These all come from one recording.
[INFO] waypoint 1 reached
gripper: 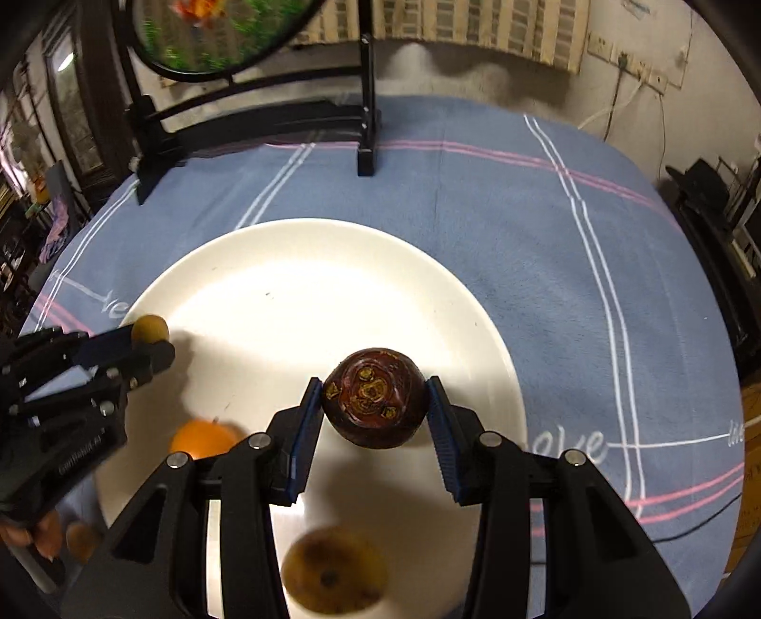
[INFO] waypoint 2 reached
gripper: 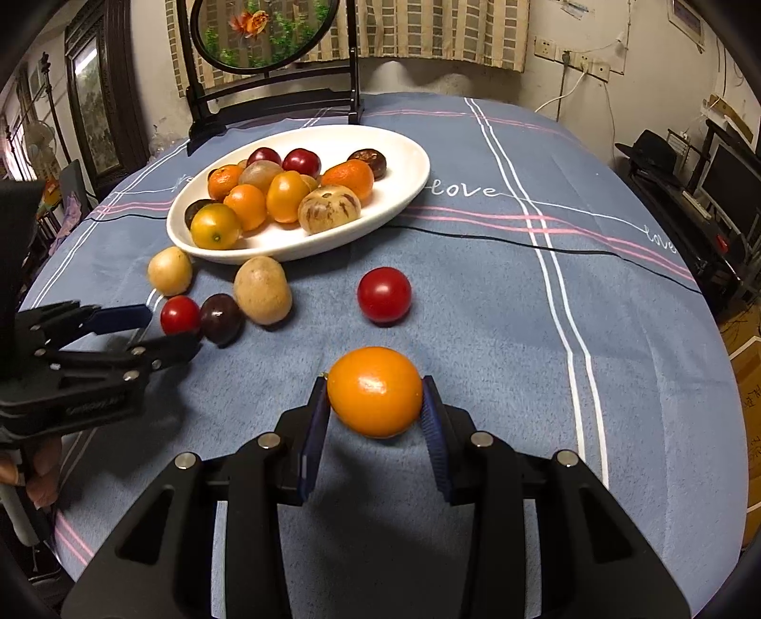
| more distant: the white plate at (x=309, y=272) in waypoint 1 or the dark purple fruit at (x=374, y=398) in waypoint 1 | The white plate. |
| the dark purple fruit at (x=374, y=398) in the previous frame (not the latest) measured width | 40 mm. |
